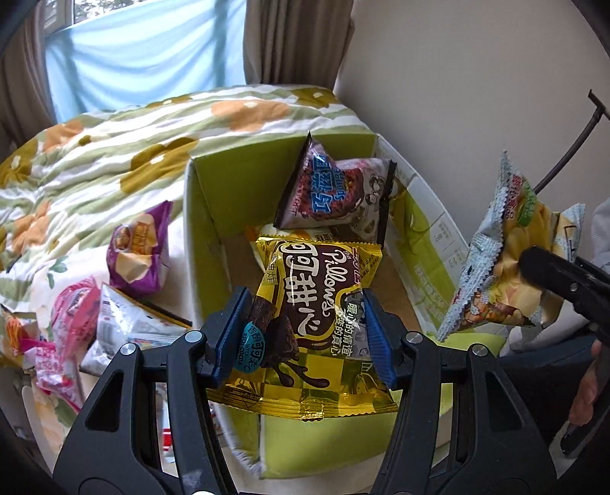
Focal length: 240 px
The actual distance between the open green cardboard box at pixel (214, 198) and the dark chocolate snack bag at pixel (336, 190) is close to 14.3 centimeters.
Given the dark chocolate snack bag at pixel (336, 190) and the floral quilt at pixel (114, 152), the farther one from the lens is the floral quilt.
The real-world distance between the floral quilt at pixel (114, 152) and the point at (296, 346) is approximately 90.6 centimeters.
The point at (203, 251) is at a depth of 20.8 centimeters.
A straight line from the point at (203, 251) to the point at (349, 78) would be 125.7 centimeters long.
The camera is separated from the point at (296, 346) by 9.3 centimeters.
